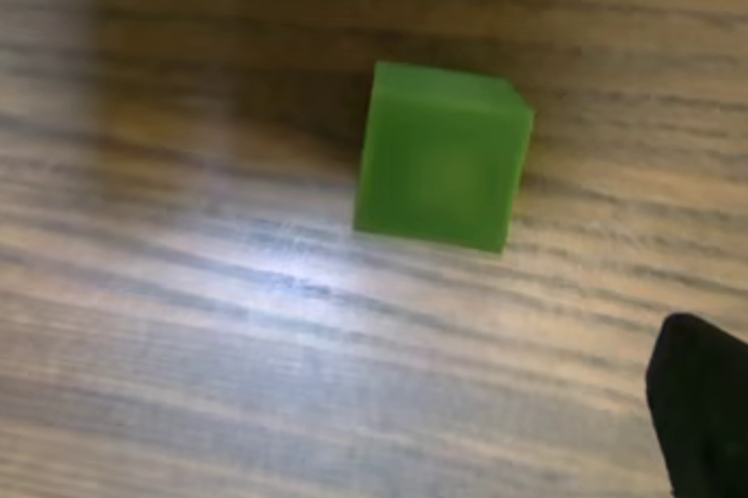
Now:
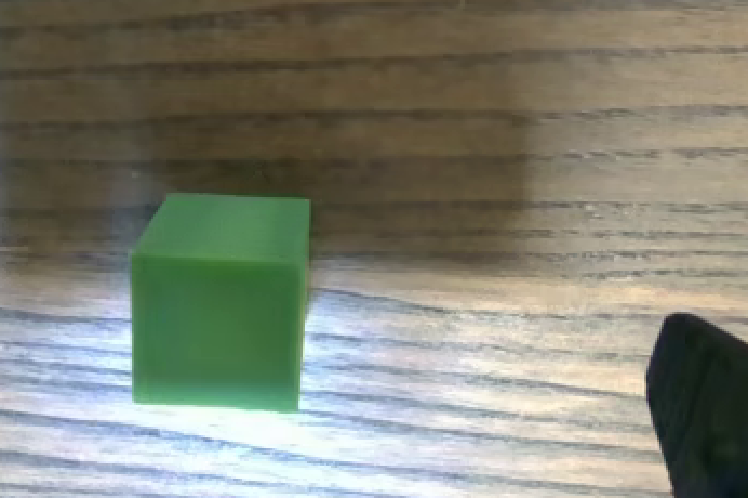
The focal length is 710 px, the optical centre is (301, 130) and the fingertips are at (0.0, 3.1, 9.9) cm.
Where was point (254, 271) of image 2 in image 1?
[487, 120]
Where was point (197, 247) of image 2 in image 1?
[429, 95]
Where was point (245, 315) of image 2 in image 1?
[475, 159]
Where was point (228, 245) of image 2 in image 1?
[454, 102]
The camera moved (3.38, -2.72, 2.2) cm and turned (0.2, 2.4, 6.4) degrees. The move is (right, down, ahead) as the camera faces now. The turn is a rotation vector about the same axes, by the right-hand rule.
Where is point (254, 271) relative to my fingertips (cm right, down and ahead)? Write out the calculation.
Same point in image 1: (487, 120)
Lens distortion: small
Without the rotation = (487, 120) rotated by (-0.2, -2.4, -6.4) degrees = (453, 104)
Parallax in x = 453 - 254 = 199 px
Pixels from centre = 453 - 301 = 152 px
Depth = (focal length * move right - pixels from centre * move ahead) / parallax = (710 * 3.38 - 152 * 2.2) / 199 = (2399.8 - 334.4) / 199 = 2065.4 / 199 = 10.4 cm
Right of the camera = (x - centre x) * depth / focal length = (254 - 301) * 10.4 / 710 = -0.7 cm
Down from the camera = (y - centre y) * depth / focal length = (271 - 130) * 10.4 / 710 = 2.1 cm
Offset = (right, down, depth) - fingertips = (-0.7, 2.1, 10.4) - (0.0, 3.1, 9.9) = (-0.7, -1.0, 0.5) cm
Between the fingers? maybe
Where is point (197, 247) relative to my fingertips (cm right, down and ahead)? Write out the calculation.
Same point in image 1: (429, 95)
Lens distortion: small
Without the rotation = (429, 95) rotated by (-0.2, -2.4, -6.4) degrees = (394, 85)
Parallax in x = 394 - 197 = 197 px
Pixels from centre = 394 - 301 = 93 px
Depth = (focal length * move right - pixels from centre * move ahead) / parallax = (710 * 3.38 - 93 * 2.2) / 197 = (2399.8 - 204.6) / 197 = 2195.2 / 197 = 11.1 cm
Right of the camera = (x - centre x) * depth / focal length = (197 - 301) * 11.1 / 710 = -1.6 cm
Down from the camera = (y - centre y) * depth / focal length = (247 - 130) * 11.1 / 710 = 1.8 cm
Offset = (right, down, depth) - fingertips = (-1.6, 1.8, 11.1) - (0.0, 3.1, 9.9) = (-1.6, -1.3, 1.2) cm
Between the fingers? no
